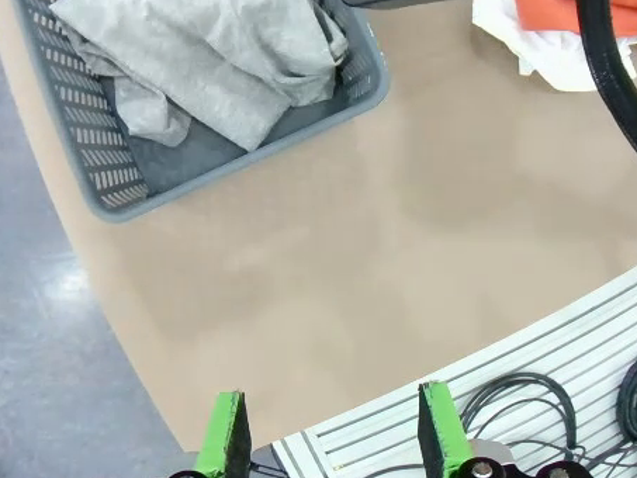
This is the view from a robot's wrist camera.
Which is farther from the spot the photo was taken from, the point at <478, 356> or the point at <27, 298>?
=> The point at <27, 298>
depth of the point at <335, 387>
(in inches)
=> 19.1 inches
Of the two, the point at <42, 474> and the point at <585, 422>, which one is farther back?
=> The point at <42, 474>
